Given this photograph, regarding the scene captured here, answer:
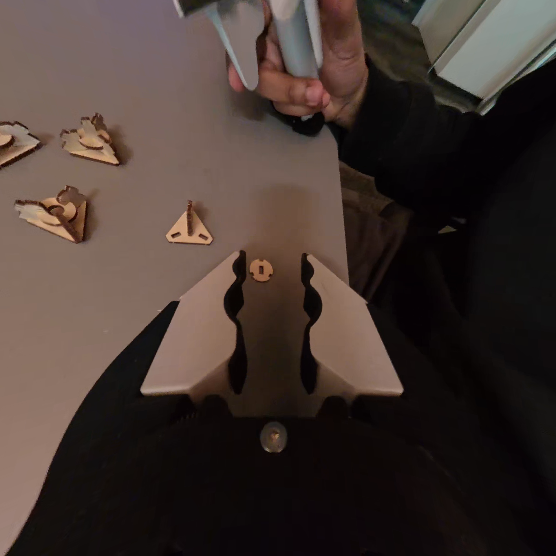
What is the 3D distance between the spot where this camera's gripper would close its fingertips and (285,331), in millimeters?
52

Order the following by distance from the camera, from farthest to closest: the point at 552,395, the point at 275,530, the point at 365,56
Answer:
the point at 365,56, the point at 552,395, the point at 275,530

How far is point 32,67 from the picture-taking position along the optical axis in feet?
0.547

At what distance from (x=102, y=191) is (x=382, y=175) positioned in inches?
12.29

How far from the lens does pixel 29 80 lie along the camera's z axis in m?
0.162

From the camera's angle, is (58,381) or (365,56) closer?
(58,381)

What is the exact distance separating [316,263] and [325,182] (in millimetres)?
140

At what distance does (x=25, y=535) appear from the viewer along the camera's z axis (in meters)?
0.041

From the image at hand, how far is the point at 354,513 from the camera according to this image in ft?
0.133

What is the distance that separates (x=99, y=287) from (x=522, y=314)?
0.277 m

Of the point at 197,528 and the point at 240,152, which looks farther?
the point at 240,152

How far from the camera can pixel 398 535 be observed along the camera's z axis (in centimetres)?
3.8

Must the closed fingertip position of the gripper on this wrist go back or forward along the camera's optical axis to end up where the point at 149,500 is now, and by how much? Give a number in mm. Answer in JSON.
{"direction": "back", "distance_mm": 111}

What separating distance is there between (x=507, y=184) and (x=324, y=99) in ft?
0.573

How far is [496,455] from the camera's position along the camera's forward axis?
0.159 meters

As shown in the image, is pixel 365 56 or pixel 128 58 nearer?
pixel 128 58

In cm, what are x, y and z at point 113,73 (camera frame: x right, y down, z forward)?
(-13.3, -16.6, 18.9)

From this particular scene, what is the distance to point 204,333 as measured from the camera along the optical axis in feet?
0.261

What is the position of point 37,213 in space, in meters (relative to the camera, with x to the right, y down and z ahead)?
(-0.130, -0.035, 0.126)

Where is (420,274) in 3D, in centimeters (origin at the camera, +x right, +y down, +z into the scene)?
(14.7, -0.3, 24.0)

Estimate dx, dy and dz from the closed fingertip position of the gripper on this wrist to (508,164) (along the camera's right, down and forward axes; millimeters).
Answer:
(241, -105, 91)

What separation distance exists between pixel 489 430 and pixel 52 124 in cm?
36.5

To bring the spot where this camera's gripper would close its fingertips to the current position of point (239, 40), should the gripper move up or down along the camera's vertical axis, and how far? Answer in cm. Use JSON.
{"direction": "up", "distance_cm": 13.6}

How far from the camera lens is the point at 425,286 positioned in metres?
0.227

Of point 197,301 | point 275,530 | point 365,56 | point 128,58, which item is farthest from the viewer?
point 365,56

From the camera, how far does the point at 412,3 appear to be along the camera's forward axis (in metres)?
2.942

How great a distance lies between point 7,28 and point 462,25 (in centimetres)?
332.7
